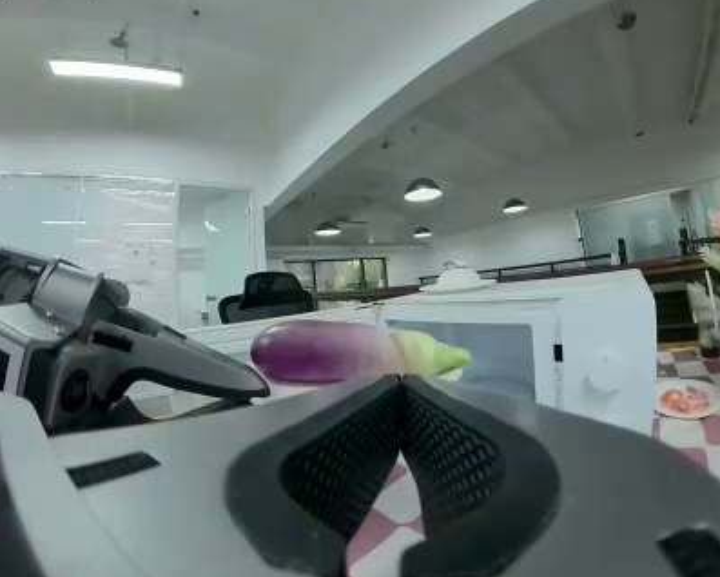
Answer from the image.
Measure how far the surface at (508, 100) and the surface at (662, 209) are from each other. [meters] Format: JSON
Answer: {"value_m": 3.44}
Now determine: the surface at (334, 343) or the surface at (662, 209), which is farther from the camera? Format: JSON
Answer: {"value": "surface at (662, 209)"}
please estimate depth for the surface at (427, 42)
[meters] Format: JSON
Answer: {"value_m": 1.12}
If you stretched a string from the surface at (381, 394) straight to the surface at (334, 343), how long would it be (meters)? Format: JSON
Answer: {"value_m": 0.09}
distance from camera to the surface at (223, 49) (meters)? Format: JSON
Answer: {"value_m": 2.11}
